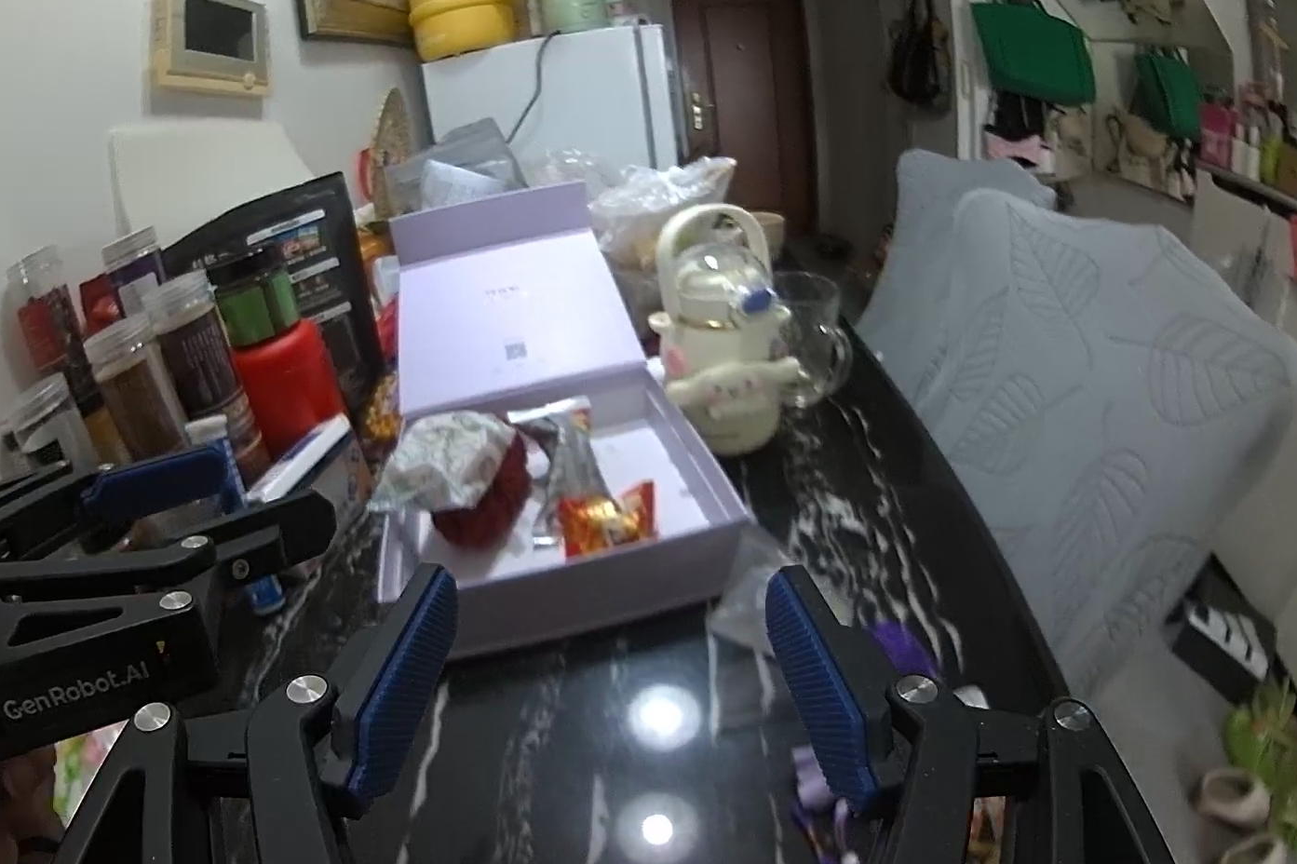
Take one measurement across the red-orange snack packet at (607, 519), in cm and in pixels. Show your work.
Physical size ≈ 6.3 cm
Edges: (562, 529), (653, 509)
Apparent size = sqrt((653 - 562)^2 + (529 - 509)^2) = 93 px
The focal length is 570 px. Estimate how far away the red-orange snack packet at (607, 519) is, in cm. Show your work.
Depth = focal length * physical size / apparent size = 570 * 6.3 / 93 = 38.6 cm
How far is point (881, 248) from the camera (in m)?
2.362
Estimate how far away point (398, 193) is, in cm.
76.0
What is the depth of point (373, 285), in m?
0.711
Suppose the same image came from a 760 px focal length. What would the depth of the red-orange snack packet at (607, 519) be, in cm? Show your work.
Depth = focal length * physical size / apparent size = 760 * 6.3 / 93 = 51.5 cm
